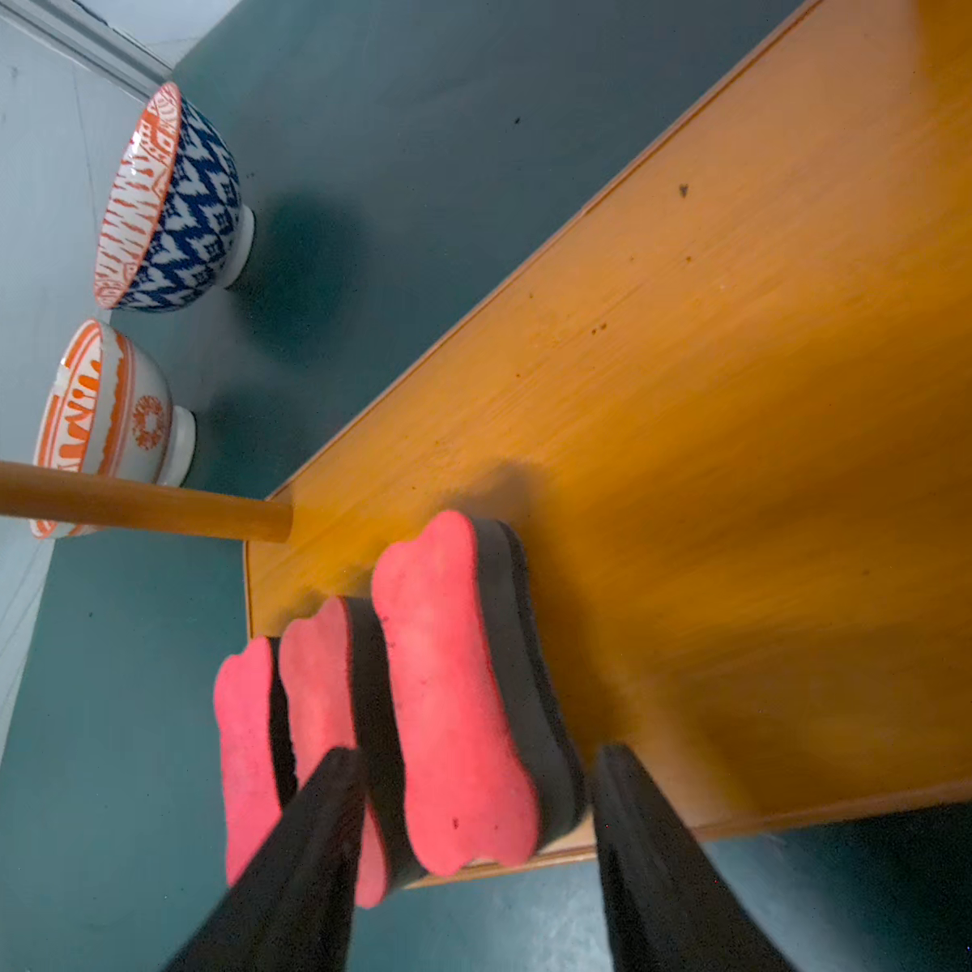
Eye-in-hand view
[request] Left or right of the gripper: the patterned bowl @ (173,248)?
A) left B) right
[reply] A)
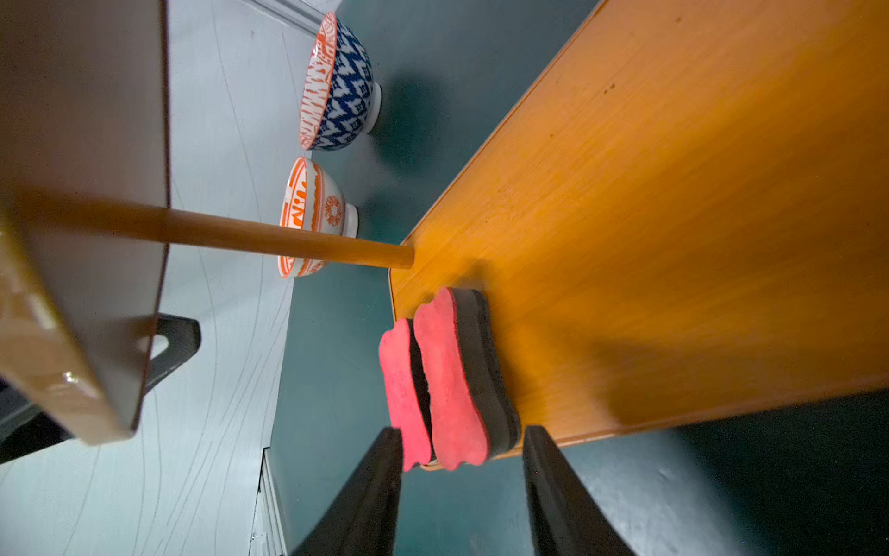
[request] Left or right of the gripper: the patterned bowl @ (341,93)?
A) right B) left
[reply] B)
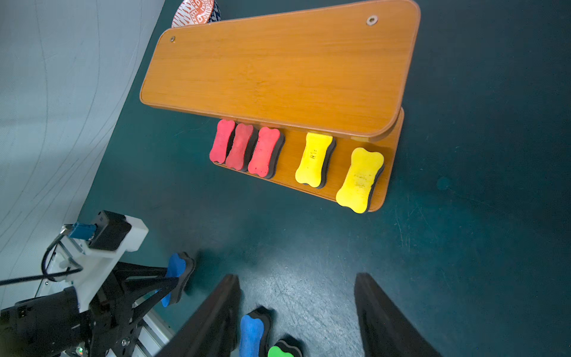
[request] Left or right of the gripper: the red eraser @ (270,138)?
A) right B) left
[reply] B)
